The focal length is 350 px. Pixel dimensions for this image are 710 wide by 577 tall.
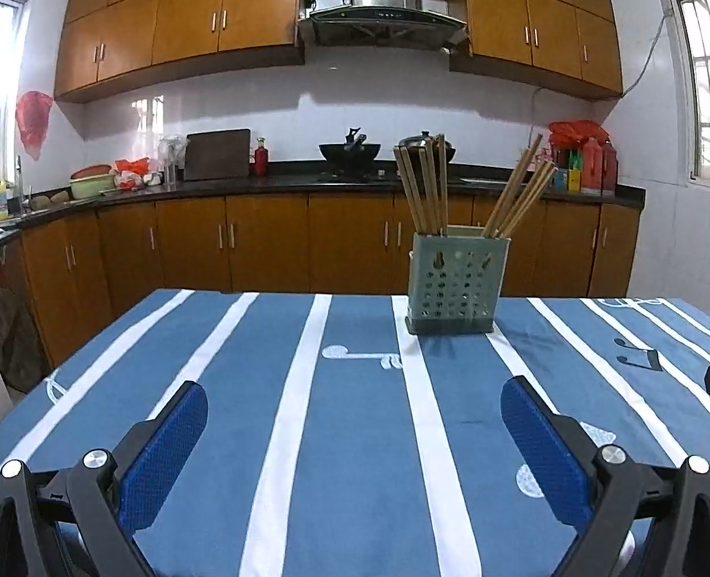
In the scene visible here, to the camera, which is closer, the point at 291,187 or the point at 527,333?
the point at 527,333

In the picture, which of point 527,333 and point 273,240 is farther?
point 273,240

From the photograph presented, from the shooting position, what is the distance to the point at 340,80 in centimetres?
186.8

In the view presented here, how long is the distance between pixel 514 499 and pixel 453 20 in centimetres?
193.6

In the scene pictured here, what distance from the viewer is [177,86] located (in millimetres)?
1811

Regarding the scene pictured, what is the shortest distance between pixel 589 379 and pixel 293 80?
6.983 ft

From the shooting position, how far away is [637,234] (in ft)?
5.46

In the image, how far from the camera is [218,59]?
1.55 m

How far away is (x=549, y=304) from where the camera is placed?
61.2 cm

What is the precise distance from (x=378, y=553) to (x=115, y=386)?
0.34m

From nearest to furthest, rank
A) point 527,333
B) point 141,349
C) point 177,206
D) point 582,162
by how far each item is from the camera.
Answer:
point 141,349 < point 527,333 < point 177,206 < point 582,162

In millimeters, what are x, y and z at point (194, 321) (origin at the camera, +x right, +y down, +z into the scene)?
(-251, 52, 517)

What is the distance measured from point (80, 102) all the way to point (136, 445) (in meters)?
2.82

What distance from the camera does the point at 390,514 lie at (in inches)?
8.82

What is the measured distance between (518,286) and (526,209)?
1469 millimetres

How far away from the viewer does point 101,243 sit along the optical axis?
154.6 cm

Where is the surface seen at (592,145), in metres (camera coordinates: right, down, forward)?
(1.447, -0.859, 1.674)

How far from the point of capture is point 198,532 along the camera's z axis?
19.2 centimetres

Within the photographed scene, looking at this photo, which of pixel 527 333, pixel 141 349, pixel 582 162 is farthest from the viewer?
pixel 582 162

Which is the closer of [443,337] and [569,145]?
[443,337]

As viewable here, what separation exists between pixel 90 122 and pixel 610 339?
298.3 centimetres

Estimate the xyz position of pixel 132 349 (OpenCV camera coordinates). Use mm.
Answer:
(-309, 86, 419)

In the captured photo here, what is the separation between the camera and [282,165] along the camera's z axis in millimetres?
2012
